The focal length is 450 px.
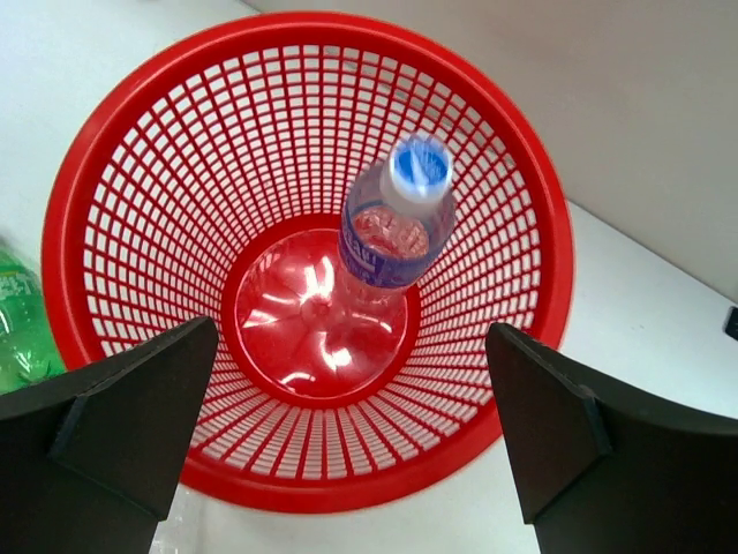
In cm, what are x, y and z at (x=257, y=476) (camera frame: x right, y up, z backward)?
(-4.7, -8.1, -19.0)

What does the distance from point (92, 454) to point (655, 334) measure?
1.670ft

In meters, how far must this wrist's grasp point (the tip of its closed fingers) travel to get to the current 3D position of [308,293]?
0.277

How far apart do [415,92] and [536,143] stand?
0.274ft

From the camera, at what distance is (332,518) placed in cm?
38.4

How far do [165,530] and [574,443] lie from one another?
0.392 meters

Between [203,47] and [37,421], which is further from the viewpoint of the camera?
[203,47]

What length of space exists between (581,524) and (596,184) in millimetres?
435

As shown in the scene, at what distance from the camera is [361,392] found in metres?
0.399

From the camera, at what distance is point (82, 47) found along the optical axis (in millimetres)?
481

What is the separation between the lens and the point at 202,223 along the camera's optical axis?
33.3 centimetres

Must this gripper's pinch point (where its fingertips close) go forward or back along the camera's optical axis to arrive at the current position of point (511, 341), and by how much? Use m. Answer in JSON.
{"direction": "back", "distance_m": 0.022}

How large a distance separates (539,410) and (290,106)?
26.1cm

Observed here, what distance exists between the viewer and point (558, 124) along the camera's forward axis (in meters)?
0.414

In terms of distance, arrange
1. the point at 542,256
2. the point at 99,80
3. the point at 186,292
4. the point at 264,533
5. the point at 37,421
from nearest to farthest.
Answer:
the point at 37,421
the point at 542,256
the point at 186,292
the point at 264,533
the point at 99,80

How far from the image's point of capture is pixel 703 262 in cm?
45.7

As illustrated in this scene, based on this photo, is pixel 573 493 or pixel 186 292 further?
pixel 186 292

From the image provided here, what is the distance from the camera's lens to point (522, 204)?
0.248 m

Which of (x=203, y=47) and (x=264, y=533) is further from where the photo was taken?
(x=264, y=533)

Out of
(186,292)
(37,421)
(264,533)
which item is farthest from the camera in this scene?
(264,533)

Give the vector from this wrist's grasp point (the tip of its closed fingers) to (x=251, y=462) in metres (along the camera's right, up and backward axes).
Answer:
(-0.047, -0.064, -0.054)

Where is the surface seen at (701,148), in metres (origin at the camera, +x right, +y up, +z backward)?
(0.268, 0.109, -0.359)

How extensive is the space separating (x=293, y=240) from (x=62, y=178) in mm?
237

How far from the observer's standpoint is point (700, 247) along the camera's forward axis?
1.456ft

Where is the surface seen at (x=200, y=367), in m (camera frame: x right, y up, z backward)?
(-0.052, -0.026, -0.138)

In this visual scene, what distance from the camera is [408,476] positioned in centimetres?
19.5

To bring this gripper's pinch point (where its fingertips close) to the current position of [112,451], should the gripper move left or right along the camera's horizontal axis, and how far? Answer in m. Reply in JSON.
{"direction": "left", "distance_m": 0.047}
